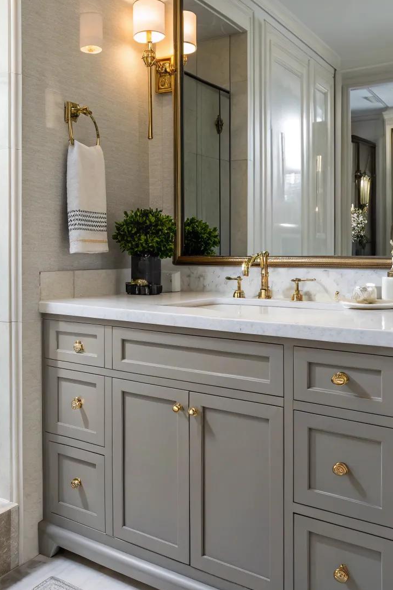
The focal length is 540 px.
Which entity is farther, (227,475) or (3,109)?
(3,109)

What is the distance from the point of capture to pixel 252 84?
6.94 ft

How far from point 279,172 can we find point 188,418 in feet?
3.35

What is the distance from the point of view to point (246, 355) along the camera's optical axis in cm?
148

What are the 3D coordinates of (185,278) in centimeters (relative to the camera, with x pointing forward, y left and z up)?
(237, 5, 7)

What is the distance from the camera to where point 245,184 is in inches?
85.1

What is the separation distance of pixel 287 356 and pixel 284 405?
5.0 inches

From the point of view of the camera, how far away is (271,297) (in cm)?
209

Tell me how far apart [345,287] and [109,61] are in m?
1.33

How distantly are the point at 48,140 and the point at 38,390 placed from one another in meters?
0.90

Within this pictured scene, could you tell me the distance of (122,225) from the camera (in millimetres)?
2177

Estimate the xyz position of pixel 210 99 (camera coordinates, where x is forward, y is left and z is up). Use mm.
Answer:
(2231, -61, 822)

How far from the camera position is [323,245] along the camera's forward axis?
1.99 m

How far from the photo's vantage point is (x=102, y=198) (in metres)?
2.08

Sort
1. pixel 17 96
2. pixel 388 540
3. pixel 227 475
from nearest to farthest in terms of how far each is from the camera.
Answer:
pixel 388 540 < pixel 227 475 < pixel 17 96

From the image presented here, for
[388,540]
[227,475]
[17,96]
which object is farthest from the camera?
[17,96]

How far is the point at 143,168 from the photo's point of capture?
2436mm

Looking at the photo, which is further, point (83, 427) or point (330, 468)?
point (83, 427)

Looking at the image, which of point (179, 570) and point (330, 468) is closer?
point (330, 468)

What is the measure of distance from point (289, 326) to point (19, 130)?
3.76 ft

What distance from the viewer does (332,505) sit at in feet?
4.45

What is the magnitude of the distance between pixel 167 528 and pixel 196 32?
1921 millimetres

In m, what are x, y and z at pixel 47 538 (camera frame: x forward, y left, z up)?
(1.93, 0.52, -0.84)
